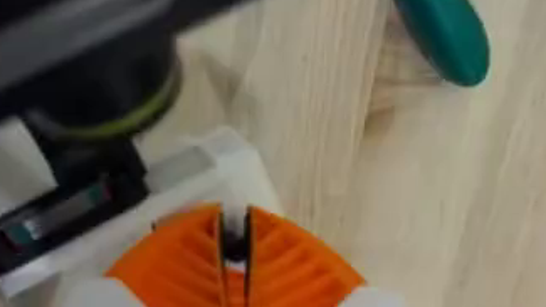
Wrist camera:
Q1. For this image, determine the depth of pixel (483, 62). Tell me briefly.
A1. Roughly 14.9 inches.

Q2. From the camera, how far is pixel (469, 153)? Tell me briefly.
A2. Approximately 16.8 inches.

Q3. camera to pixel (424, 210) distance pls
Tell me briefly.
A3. Roughly 16.9 inches from the viewpoint.

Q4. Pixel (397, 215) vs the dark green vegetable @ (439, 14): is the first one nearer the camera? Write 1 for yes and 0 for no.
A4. 0

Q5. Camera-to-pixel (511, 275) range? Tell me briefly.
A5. Somewhere near 18.4 inches.

